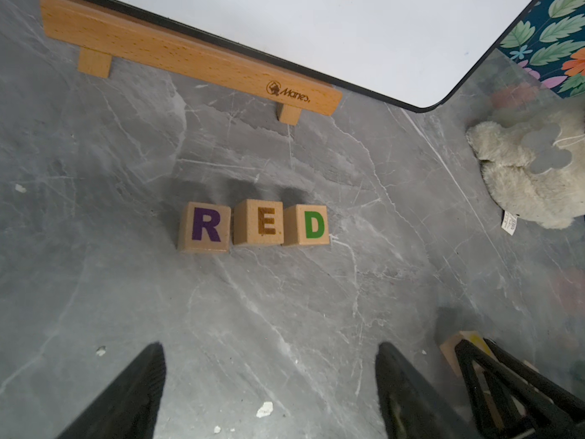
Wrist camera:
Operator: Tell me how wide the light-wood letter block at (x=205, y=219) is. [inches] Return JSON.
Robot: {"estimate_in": 1.3}
